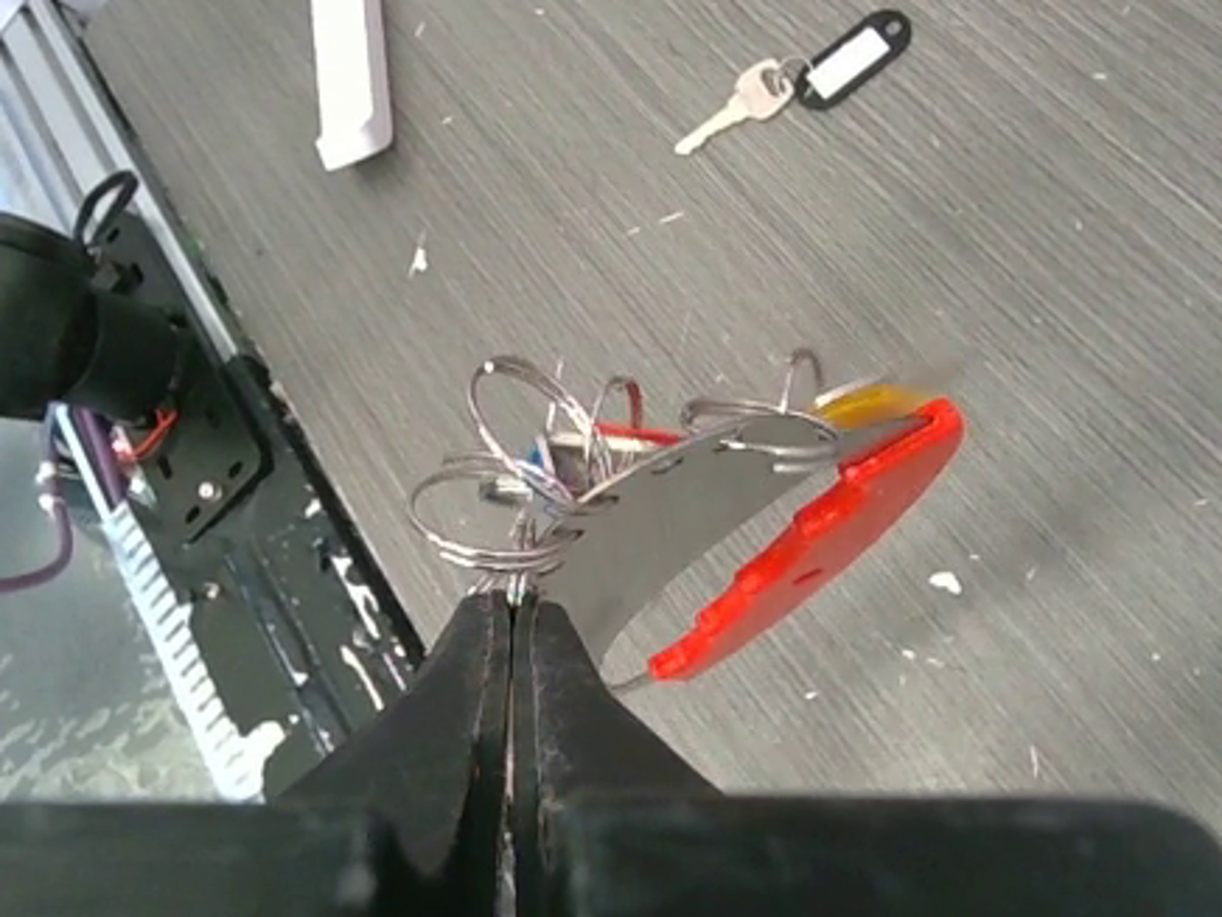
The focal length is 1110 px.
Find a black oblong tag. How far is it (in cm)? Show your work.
Location: (875, 40)
Edge pixels: (798, 101), (904, 18)
Size in pixels = sqrt((904 - 798)^2 + (101 - 18)^2) = 135 px
Physical size ≈ 4.9 cm
Depth = focal length * physical size / size in pixels = 1110 * 4.9 / 135 = 40.3 cm
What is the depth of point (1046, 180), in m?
0.384
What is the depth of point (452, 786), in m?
0.082
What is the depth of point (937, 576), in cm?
38.3
